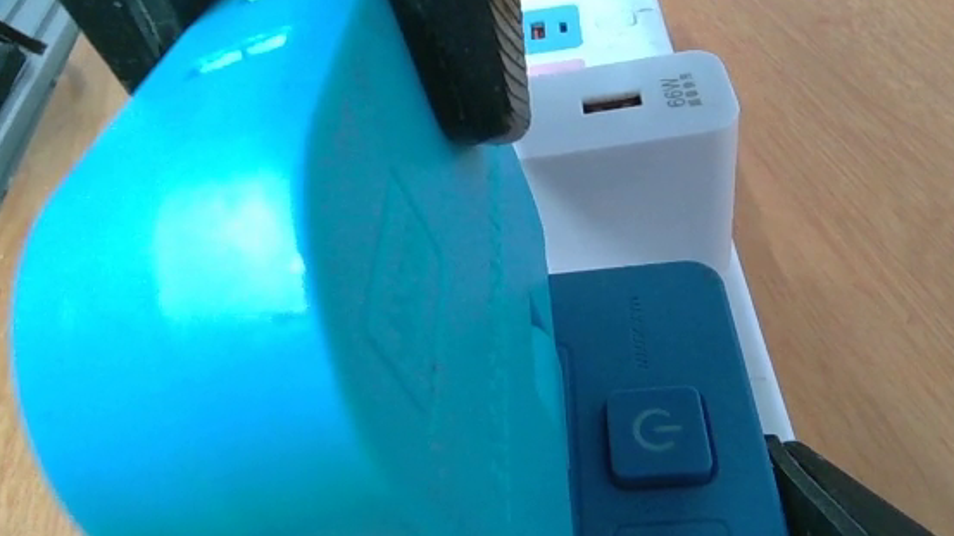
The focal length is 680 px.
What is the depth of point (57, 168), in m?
0.312
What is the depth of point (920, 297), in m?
0.195
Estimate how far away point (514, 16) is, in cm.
6.2
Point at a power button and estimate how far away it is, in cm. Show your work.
Position in the image: (656, 436)
Edge pixels: (607, 441), (710, 433)
Size in pixels = √((710 − 607)² + (441 − 433)²) = 103 px
True size ≈ 1.2 cm
Distance from the camera = focal length × true size / size in pixels = 680 × 1.2 / 103 = 7.9 cm
